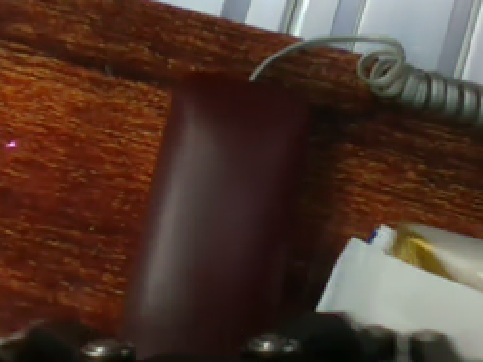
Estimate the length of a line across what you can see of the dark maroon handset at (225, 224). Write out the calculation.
Real size ≈ 4.5 cm
Edge pixels: (149, 211), (287, 235)
Size in pixels = √((287 - 149)² + (235 - 211)²) = 140 px
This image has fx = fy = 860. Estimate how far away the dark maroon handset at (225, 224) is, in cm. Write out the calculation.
Depth = focal length × real size / size in pixels = 860 × 4.5 / 140 = 27.6 cm
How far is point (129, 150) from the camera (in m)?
0.304
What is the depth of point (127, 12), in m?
0.309
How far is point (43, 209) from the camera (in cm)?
30.2
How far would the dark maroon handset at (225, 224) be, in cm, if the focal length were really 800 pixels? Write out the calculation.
Depth = focal length × real size / size in pixels = 800 × 4.5 / 140 = 25.7 cm
